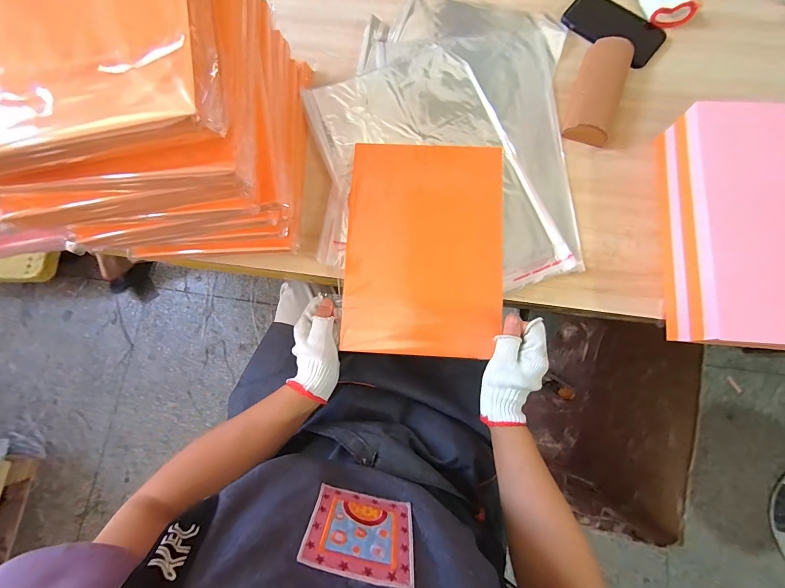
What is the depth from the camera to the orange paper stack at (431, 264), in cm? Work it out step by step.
Edge pixels: (421, 146), (421, 356)
Real span across the line of sight ≈ 29.2 cm
Apparent span = 356 - 146 = 210 px
Focal length ≈ 340 px
Distance from the camera = focal length × real span / apparent span = 340 × 29.2 / 210 = 47.3 cm
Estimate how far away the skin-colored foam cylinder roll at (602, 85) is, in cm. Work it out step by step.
Edge pixels: (613, 36), (580, 143)
Real span across the line of sight ≈ 16.7 cm
Apparent span = √((613 - 580)² + (143 - 36)²) = 112 px
Distance from the camera = focal length × real span / apparent span = 340 × 16.7 / 112 = 50.7 cm
